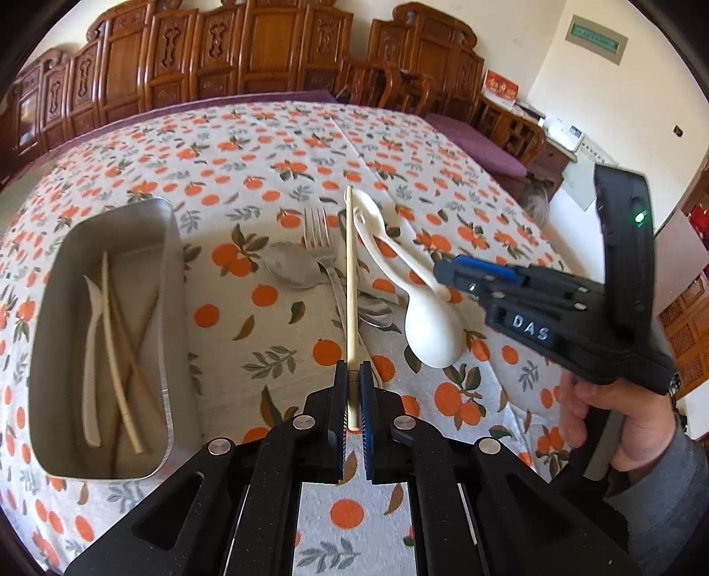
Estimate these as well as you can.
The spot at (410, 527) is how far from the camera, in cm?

13.0 centimetres

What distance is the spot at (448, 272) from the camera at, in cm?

19.1 centimetres

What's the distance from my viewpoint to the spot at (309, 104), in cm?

52.5 centimetres

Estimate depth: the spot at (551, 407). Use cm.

20.2 centimetres

